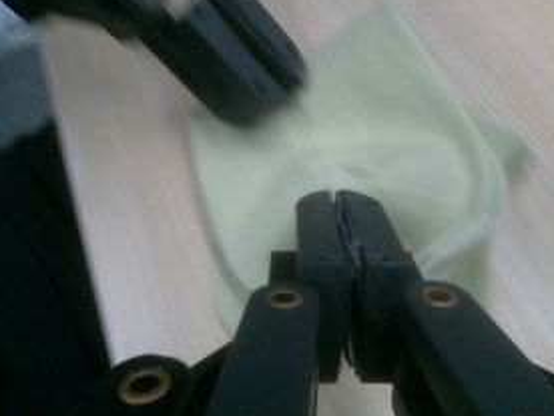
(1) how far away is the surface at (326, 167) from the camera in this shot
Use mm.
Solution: 136 mm.
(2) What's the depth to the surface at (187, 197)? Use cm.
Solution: 14.8 cm.
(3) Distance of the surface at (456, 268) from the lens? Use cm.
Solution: 11.7 cm.
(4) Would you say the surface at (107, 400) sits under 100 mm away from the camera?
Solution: Yes.
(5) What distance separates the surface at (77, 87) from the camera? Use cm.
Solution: 17.5 cm.
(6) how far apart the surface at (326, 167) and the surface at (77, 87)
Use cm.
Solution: 10.8 cm.
